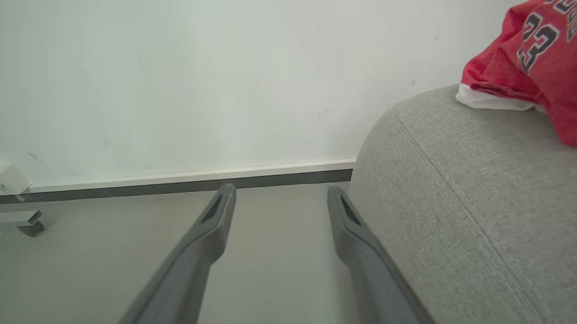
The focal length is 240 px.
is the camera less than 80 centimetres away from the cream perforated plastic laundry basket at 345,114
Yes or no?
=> Not in frame.
